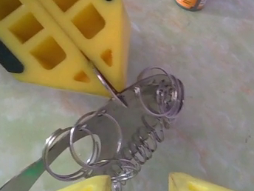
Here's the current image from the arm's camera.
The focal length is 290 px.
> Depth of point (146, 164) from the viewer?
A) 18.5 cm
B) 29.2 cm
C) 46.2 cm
B
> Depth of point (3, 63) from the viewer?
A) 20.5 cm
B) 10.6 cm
B
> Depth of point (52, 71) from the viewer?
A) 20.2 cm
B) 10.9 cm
B
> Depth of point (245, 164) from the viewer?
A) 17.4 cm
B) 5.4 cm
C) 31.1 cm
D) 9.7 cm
C
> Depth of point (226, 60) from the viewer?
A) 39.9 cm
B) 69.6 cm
A
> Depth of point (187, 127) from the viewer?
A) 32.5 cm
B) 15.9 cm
A
